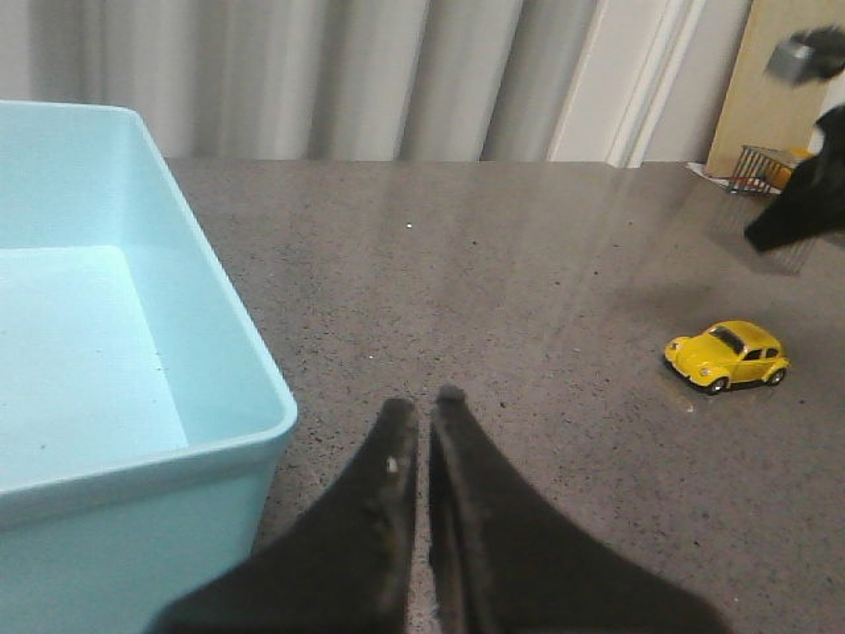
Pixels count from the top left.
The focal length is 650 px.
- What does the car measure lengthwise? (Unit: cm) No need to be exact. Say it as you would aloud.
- Nine centimetres
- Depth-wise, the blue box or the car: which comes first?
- The blue box
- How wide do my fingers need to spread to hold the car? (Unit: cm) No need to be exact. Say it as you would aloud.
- Five centimetres
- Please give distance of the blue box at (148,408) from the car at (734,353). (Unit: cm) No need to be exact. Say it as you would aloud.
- Forty centimetres
